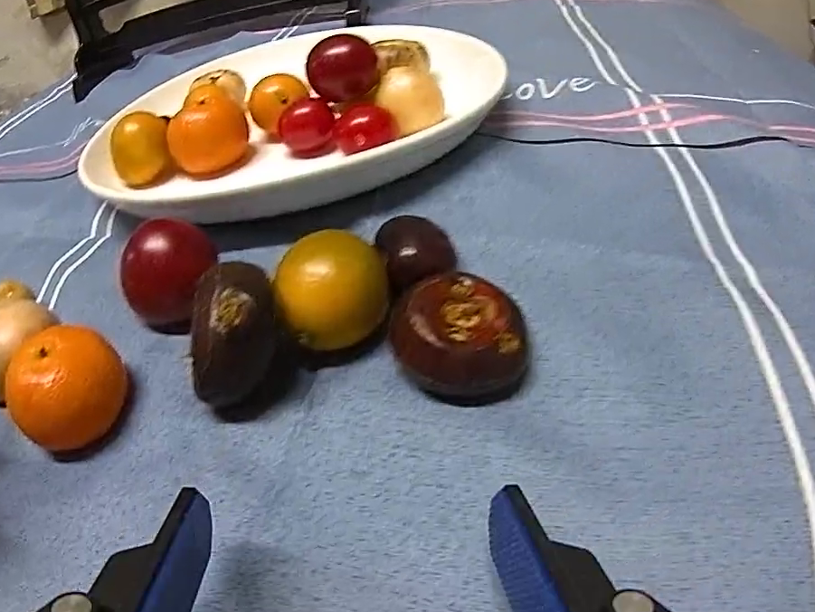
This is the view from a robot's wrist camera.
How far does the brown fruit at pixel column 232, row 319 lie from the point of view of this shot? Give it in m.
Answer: Around 0.148 m.
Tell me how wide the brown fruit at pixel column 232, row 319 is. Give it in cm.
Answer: Around 2.5 cm.
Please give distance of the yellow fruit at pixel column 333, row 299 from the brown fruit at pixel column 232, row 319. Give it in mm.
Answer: Around 32 mm.
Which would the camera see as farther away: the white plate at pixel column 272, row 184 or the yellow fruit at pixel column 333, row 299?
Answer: The white plate.
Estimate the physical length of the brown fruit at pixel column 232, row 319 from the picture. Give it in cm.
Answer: Around 4.2 cm.
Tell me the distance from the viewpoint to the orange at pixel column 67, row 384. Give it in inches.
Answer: Around 6.3 in.
